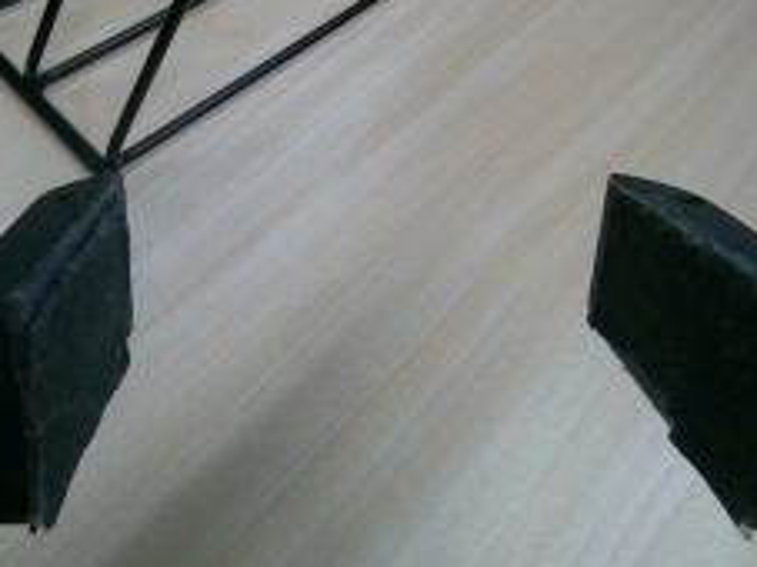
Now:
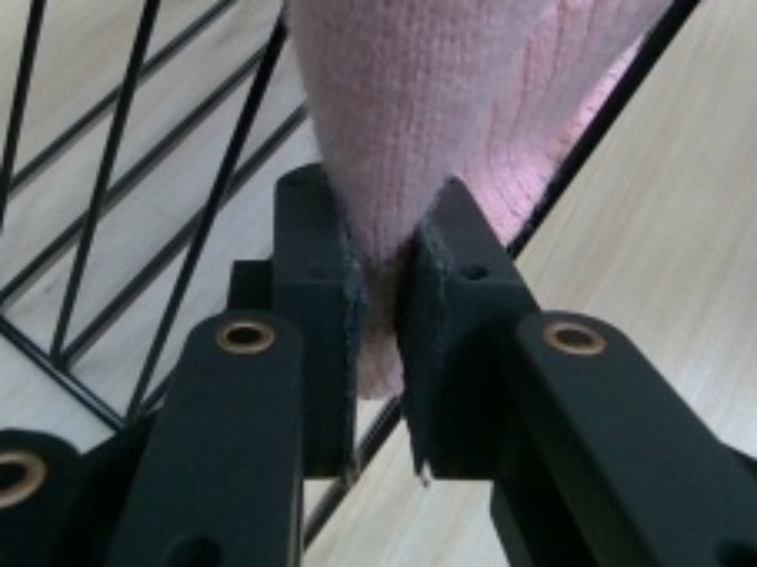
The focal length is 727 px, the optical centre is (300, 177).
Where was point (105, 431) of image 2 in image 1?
out of view
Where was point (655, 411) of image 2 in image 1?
on the gripper
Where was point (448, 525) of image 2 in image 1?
[308, 182]
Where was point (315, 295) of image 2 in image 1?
on the gripper
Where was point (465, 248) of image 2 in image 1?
on the gripper
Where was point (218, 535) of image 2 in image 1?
on the gripper
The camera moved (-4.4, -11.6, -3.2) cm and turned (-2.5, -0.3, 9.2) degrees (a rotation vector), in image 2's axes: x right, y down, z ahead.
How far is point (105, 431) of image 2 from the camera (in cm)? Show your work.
Match in image 1: out of view, so can't triangulate
Depth by eye ≈ 22.8 cm
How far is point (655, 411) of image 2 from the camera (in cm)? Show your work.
Match in image 1: it moves with the camera, so can't triangulate
Depth by eye ≈ 5.9 cm
